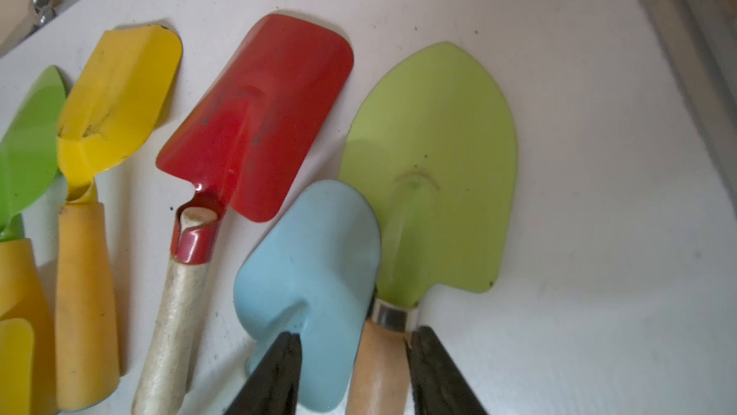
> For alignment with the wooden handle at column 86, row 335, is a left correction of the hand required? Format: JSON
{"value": true}
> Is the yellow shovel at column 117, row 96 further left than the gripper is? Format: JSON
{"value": true}
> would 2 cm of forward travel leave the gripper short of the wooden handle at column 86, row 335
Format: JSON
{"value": true}
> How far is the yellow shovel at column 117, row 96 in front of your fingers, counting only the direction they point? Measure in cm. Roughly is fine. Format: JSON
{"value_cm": 9}
